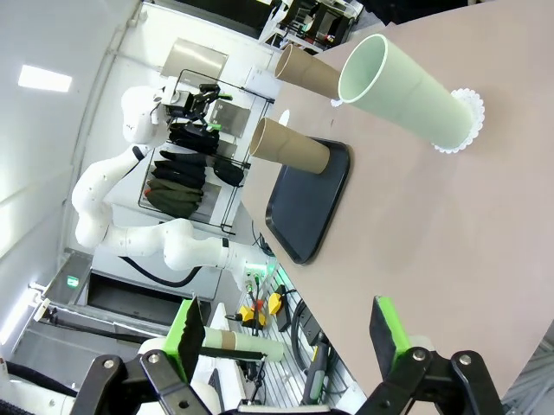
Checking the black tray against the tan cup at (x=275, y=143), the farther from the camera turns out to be the black tray.
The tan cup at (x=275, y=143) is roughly 69 millimetres across.
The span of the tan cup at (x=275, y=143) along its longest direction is 169 millimetres.
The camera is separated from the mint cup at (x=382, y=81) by 273 millimetres.
